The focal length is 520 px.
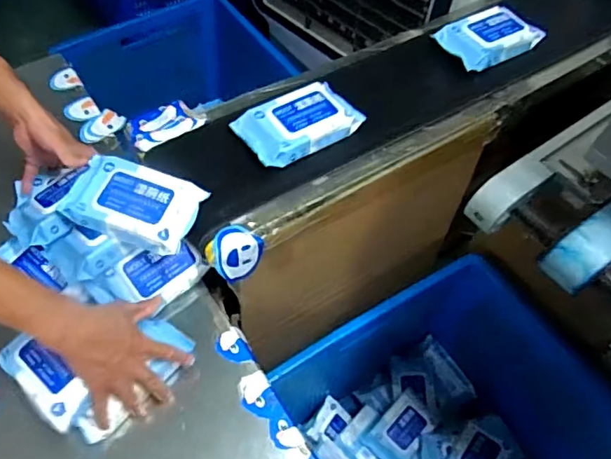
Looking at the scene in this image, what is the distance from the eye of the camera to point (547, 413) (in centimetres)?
115.5

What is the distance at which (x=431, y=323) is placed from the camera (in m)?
1.347

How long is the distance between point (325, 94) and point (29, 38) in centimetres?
216.8

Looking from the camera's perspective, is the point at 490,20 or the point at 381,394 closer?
the point at 490,20

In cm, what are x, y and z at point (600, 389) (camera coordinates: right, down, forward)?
(53.3, 29.1, 102.4)

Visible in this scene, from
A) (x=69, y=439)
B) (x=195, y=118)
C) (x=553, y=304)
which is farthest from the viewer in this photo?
(x=553, y=304)

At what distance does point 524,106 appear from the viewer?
96.7 cm

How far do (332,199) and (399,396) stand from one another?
2.403 ft

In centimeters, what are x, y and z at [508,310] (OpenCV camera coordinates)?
(42.6, 17.1, 116.2)

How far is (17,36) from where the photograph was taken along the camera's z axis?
2318 mm

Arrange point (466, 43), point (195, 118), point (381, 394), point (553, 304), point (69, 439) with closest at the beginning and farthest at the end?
point (69, 439) → point (195, 118) → point (466, 43) → point (553, 304) → point (381, 394)

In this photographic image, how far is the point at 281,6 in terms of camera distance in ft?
4.796

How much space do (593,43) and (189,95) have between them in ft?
3.647

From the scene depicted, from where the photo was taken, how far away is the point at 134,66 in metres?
1.594

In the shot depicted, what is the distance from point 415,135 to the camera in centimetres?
82.4

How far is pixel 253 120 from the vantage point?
78.7cm

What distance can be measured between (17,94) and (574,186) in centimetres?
76.3

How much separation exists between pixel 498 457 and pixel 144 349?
2.944ft

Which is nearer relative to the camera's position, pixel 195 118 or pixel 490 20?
pixel 195 118

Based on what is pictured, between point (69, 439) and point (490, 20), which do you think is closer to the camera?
point (69, 439)

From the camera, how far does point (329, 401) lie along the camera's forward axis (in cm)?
127.2

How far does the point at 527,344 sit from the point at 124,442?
2.777ft

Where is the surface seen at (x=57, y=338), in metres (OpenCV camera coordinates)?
(-0.281, 0.124, 0.570)
